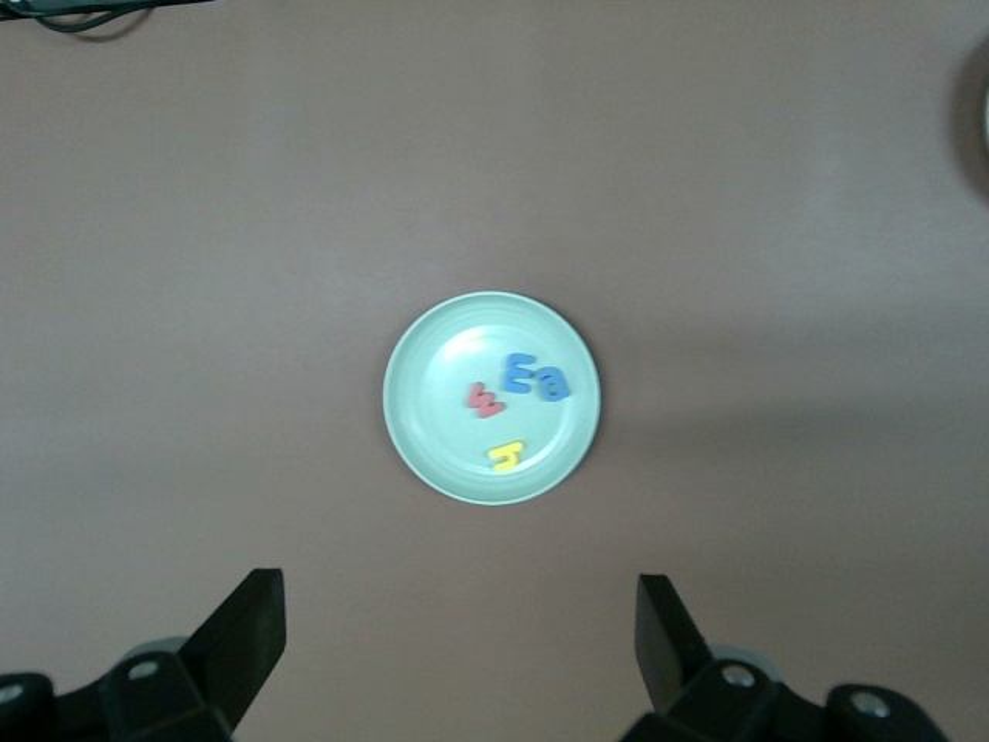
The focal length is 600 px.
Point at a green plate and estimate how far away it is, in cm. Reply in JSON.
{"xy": [492, 390], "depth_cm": 57.7}
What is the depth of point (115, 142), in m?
0.583
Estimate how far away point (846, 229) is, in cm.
54.1
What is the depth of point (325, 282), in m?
0.582
